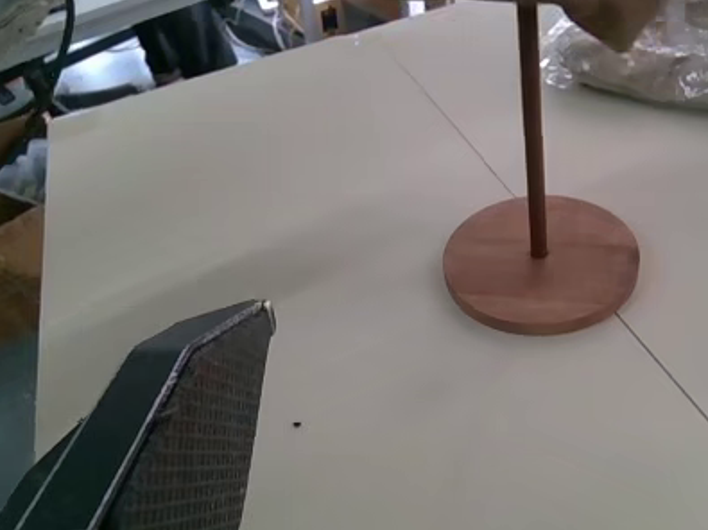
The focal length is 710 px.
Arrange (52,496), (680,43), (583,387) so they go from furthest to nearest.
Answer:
(680,43) → (583,387) → (52,496)

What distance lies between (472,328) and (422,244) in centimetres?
10.3

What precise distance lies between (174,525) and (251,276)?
1.650ft

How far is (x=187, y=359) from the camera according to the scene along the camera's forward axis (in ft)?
0.248

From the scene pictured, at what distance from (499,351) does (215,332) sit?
400mm

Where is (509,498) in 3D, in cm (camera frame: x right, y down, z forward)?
(8.6, 12.9, 38.1)

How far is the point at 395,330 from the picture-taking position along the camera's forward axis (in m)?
0.498

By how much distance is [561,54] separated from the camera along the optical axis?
67.2 centimetres

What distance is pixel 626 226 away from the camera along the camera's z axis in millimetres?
520

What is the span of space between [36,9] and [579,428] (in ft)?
1.251

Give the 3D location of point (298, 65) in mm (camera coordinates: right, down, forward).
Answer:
(-64, -237, 856)

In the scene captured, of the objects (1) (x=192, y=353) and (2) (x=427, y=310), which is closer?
(1) (x=192, y=353)

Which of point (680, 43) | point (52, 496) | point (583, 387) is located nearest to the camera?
point (52, 496)

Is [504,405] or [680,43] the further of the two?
[680,43]

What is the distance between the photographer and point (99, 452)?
0.065m

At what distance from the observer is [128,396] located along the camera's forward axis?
0.235 ft

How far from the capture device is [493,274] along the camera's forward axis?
507 mm

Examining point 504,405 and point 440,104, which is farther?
point 440,104

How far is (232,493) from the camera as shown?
0.087 metres

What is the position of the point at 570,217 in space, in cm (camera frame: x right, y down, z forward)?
(16.8, -3.7, 53.8)

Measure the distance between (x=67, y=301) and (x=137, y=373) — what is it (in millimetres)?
554

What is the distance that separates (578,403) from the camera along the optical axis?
16.54 inches

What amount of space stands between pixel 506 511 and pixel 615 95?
447 mm
